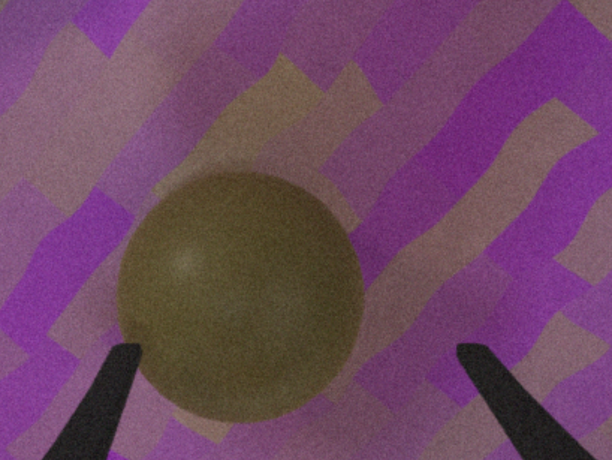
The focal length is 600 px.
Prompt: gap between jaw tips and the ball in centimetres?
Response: 1.7 cm

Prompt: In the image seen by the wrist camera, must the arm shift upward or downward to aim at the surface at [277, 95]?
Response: Up

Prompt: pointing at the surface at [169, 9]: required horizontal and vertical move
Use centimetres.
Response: Left: 3.4 cm, up: 7.2 cm

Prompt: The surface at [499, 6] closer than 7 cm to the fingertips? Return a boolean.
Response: False

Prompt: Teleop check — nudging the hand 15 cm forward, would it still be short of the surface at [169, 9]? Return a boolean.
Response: False

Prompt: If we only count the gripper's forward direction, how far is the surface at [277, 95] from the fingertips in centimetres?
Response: 6.9 cm

